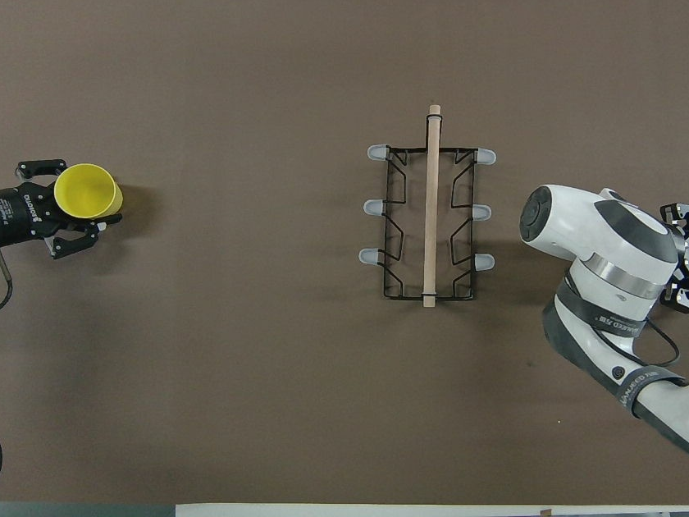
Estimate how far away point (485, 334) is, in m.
0.841
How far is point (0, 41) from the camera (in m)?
0.890
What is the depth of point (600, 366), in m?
0.585
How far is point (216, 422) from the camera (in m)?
0.818
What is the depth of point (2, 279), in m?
0.848
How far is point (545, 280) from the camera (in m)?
0.848
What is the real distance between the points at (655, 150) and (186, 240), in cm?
73.4
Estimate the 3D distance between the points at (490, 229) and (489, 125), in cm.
16.3
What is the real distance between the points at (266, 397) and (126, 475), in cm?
22.3
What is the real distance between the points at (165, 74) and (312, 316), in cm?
44.5
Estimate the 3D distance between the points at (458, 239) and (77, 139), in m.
0.612
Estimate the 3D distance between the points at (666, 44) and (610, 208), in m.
0.416
